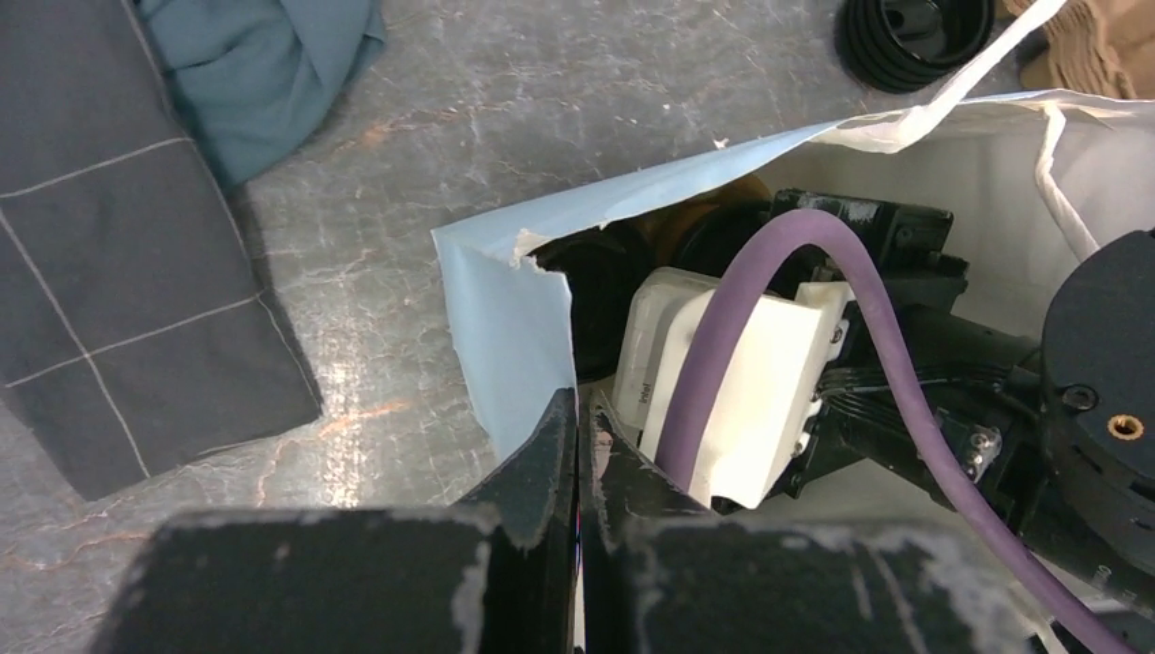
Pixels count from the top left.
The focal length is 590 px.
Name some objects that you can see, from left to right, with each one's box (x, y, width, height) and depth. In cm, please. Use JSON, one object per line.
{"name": "dark gray checkered cloth", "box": [0, 0, 320, 499], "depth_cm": 31.5}
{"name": "teal cloth", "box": [136, 0, 248, 189], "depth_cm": 32.0}
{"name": "black plastic lid", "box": [836, 0, 160, 93], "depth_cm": 39.0}

